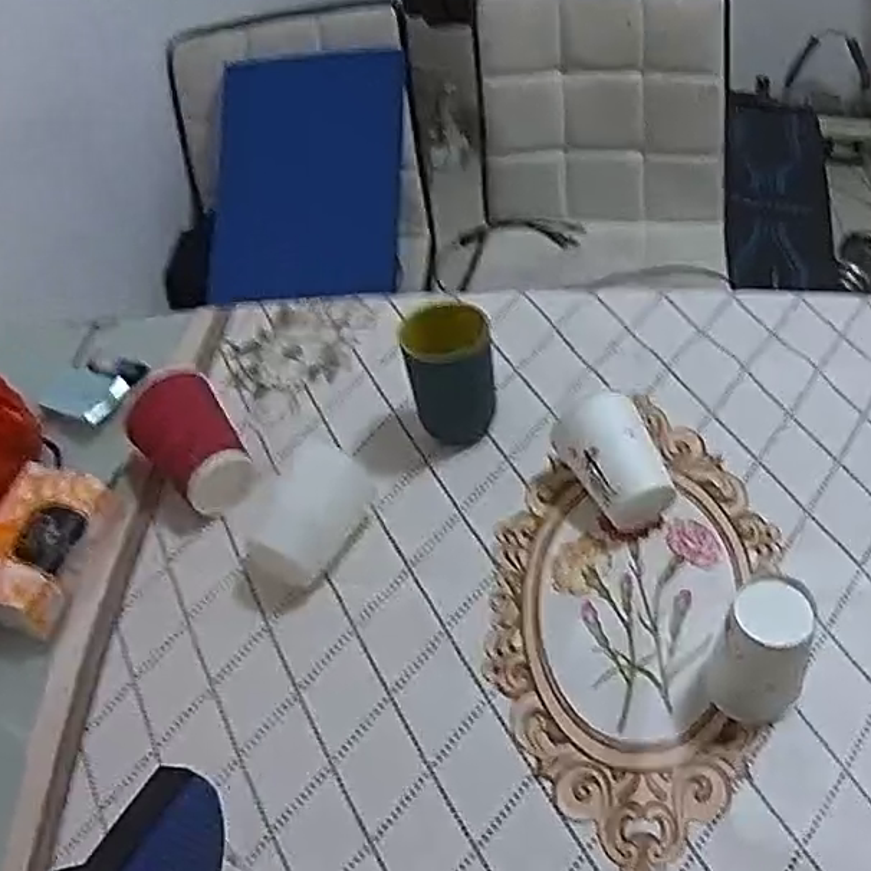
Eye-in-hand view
What is the longest measurement of the dark green cup at (449,370) in cm? Format: JSON
Answer:
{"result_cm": 12.8}
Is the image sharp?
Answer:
No, the image looks soft and a little blurry.
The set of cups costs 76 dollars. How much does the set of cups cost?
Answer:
The set of cups costs 76 dollars.
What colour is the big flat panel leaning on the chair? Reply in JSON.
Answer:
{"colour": "blue"}
How wide do my fingers need to spread to hold the dark green cup at (449,370) in cm? Format: JSON
Answer:
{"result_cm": 7.0}
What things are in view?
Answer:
Cups, patterned tablecloth, chairs, flat panel, orange-and-white packet
